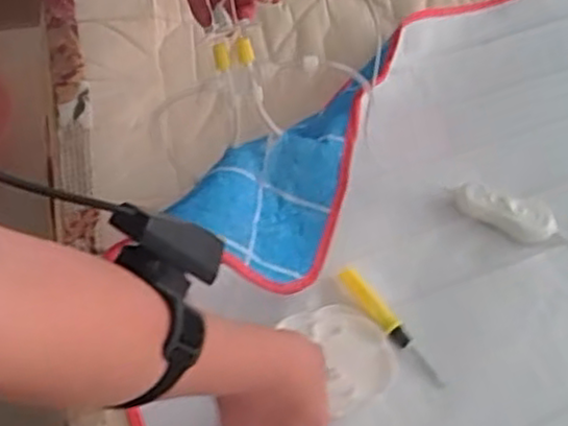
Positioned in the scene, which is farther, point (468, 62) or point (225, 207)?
point (468, 62)

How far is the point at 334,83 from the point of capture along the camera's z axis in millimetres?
880

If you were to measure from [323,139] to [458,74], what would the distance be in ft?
1.045

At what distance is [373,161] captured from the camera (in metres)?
0.807

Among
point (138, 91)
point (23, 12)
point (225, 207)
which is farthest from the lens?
point (23, 12)

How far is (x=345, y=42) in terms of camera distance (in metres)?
0.916

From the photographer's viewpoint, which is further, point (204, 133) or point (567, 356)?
point (204, 133)

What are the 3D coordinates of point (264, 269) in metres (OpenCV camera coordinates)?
(-0.017, 0.049, 0.651)

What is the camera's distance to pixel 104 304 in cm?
37.2

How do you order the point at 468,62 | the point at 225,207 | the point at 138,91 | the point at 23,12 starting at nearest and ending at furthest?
the point at 225,207, the point at 138,91, the point at 468,62, the point at 23,12

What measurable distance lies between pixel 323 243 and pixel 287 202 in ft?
0.165

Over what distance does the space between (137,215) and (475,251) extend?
17.19 inches

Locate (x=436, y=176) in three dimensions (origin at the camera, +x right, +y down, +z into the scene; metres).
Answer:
(0.163, -0.039, 0.806)

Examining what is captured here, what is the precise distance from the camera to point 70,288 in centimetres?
35.5

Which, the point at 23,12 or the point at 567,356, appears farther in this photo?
the point at 23,12

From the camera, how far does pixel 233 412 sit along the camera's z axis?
1.799 feet

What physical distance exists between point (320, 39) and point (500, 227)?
332 millimetres

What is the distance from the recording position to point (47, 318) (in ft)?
1.091

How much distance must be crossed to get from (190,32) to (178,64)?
2.05 inches

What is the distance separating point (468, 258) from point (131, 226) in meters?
0.428

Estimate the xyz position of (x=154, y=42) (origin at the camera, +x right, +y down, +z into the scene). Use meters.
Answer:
(-0.154, -0.203, 0.887)

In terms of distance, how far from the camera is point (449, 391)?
0.667m

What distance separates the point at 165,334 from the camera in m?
0.403
